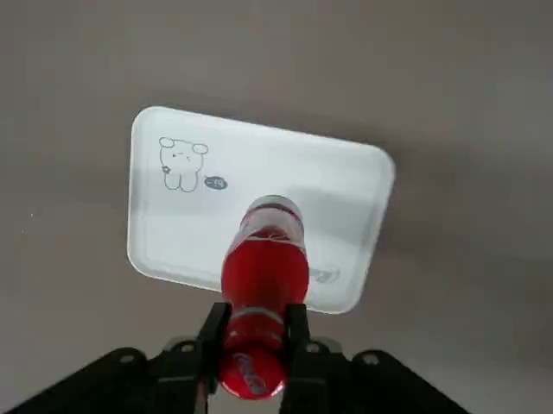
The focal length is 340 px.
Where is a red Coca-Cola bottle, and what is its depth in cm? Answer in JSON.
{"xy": [265, 271], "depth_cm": 16.2}
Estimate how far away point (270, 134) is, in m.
0.384
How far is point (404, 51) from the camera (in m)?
0.347
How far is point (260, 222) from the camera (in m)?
0.207
